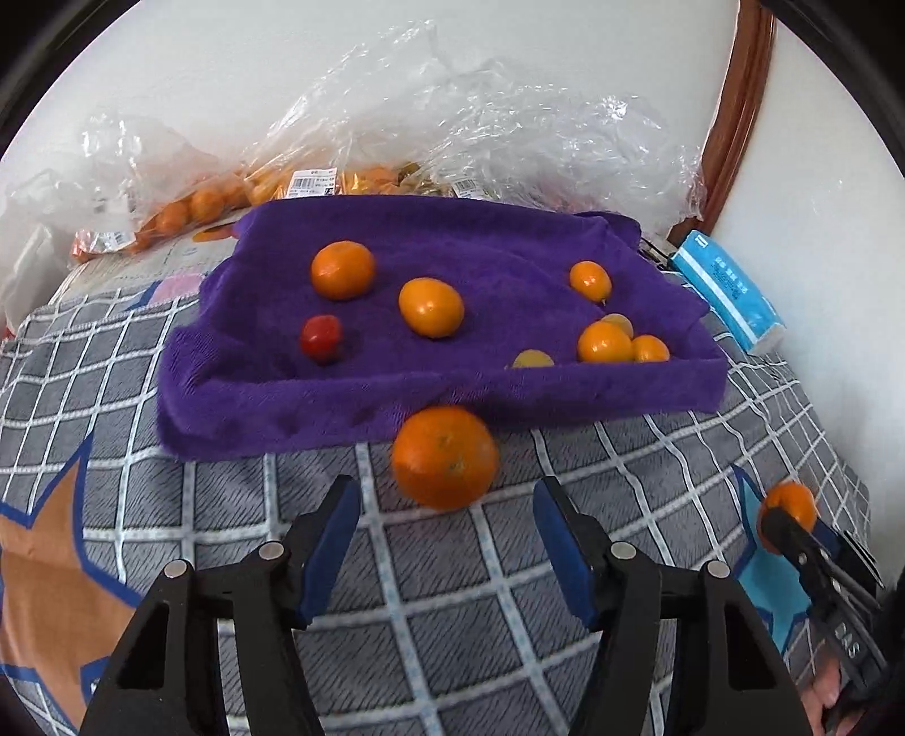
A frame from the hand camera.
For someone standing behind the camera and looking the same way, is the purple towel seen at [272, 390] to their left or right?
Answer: left
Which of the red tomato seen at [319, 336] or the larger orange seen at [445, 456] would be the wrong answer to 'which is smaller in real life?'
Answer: the larger orange
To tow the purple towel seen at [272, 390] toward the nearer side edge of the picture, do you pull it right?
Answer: no
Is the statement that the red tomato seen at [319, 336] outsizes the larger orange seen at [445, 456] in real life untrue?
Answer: yes
